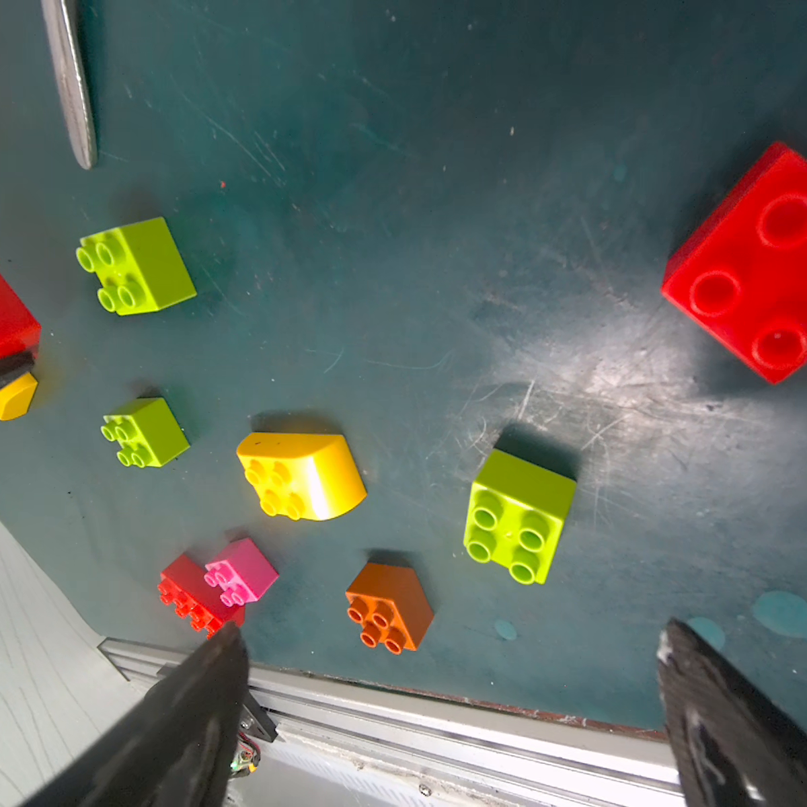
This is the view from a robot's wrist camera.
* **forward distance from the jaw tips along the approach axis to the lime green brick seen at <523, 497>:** 2 inches
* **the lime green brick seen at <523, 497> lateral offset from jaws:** right by 1 inch
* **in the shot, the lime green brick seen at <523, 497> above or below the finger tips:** above
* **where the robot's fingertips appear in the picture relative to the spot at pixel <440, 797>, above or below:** above
